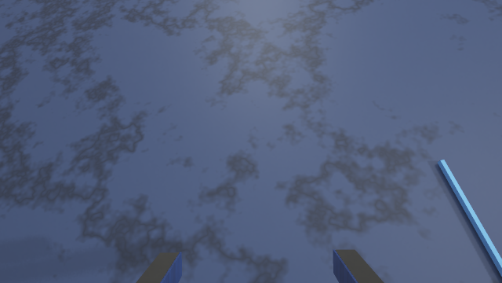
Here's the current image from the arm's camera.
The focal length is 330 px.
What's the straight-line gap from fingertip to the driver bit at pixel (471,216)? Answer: 14.0 cm
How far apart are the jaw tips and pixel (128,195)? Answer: 13.2 cm
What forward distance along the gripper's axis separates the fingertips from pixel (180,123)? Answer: 12.7 cm
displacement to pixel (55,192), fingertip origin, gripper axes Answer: left: 14.8 cm; up: 1.1 cm; forward: 10.3 cm
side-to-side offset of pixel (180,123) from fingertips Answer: left: 6.0 cm
